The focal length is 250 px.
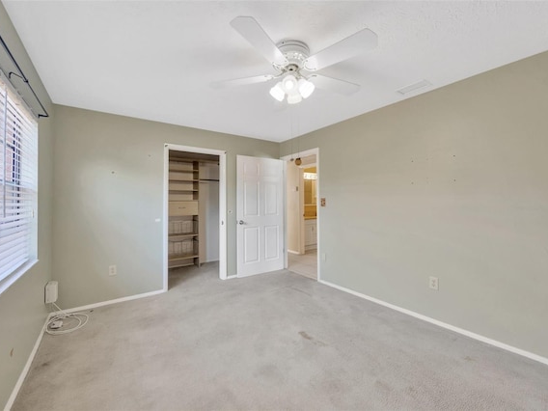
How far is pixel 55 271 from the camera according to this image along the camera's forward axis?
289 centimetres

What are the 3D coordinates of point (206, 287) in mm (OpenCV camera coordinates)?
(-972, 1200, 3699)

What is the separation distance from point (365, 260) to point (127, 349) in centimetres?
270

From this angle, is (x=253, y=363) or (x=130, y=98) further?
(x=130, y=98)

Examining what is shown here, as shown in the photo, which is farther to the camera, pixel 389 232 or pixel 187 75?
pixel 389 232

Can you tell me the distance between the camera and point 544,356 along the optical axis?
194 centimetres

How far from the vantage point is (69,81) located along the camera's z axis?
2.40 metres

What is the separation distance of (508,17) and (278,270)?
4043 millimetres

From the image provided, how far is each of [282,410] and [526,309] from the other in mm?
2098

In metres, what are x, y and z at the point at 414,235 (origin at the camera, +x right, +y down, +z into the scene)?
(1.54, 0.33, 2.75)

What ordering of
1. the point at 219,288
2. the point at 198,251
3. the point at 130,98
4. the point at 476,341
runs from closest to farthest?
1. the point at 476,341
2. the point at 130,98
3. the point at 219,288
4. the point at 198,251

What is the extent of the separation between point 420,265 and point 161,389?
8.52ft

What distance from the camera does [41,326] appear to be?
2424 millimetres

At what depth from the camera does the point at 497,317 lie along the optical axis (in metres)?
2.16

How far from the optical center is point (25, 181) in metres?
2.09

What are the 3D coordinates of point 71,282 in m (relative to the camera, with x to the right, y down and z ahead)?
(-2.33, 0.89, 2.97)

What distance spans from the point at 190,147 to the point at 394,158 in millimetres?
2779

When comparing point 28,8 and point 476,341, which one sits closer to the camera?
point 28,8

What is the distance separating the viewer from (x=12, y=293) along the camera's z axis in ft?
5.37

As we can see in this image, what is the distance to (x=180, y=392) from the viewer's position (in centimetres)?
170

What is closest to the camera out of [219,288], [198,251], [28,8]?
[28,8]

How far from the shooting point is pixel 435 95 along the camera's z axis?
2540 mm

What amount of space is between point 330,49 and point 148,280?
11.1ft
